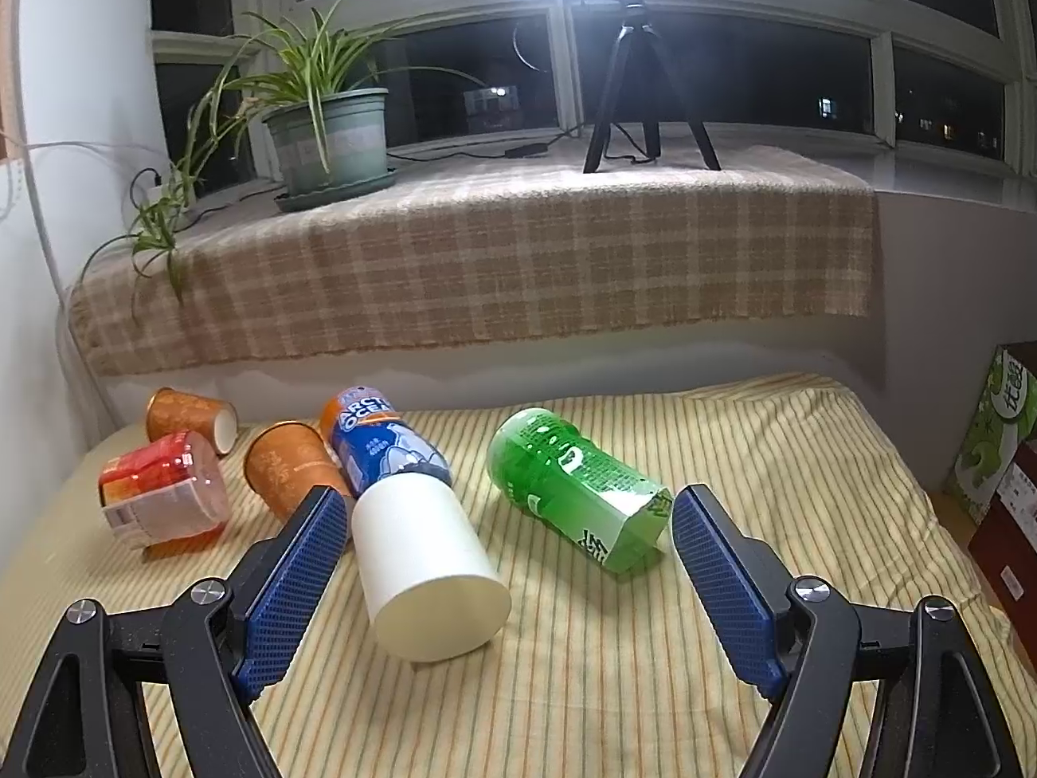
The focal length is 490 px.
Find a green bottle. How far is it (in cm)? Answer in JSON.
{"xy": [605, 506], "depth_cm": 25.6}
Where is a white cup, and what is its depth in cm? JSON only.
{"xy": [437, 600], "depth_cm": 21.0}
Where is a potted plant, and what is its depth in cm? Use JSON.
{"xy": [335, 92], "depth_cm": 42.6}
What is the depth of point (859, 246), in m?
0.365
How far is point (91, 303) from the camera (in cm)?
43.4
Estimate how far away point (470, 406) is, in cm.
47.2
